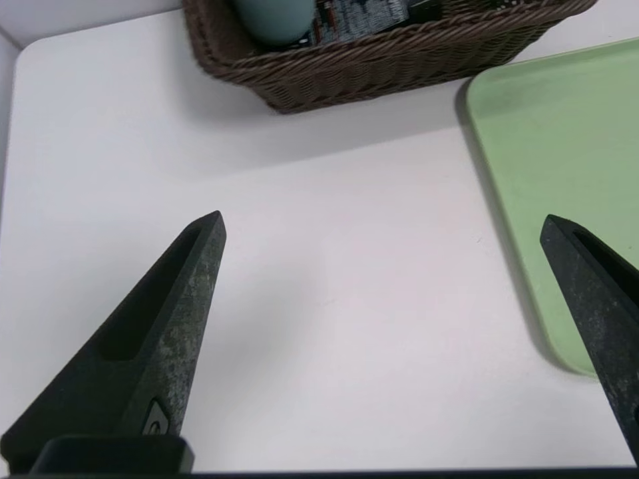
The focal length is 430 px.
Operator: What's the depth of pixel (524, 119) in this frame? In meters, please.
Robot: 0.361 m
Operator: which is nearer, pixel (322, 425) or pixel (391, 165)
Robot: Pixel (322, 425)
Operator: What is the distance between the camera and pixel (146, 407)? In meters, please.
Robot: 0.076 m
